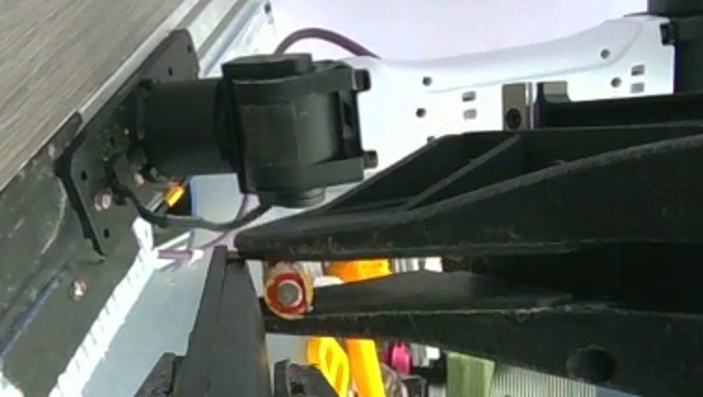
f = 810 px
How much more depth does point (364, 360) have than point (62, 379)? (in mm) Roughly is fine.
Roughly 546 millimetres
How do point (452, 232) and point (286, 146) compare, which is closer to the camera?
Point (452, 232)
In this picture, how far from the camera is point (422, 79)? (in mm) Roughly is fine.
Roughly 475 millimetres
what depth is point (137, 235) at
(in mm) Roughly is fine.
Roughly 517 millimetres
Give me the range from the camera to point (606, 13). (in mm) Roughly is fine.
Roughly 749 millimetres
Estimate, in the real 3D scene, the distance from point (422, 79) to point (606, 13). (in mm) Roughly is fine.
Roughly 341 millimetres
Next, the distance between point (286, 146) and point (137, 235). (in mm) Roughly is fine.
Roughly 124 millimetres
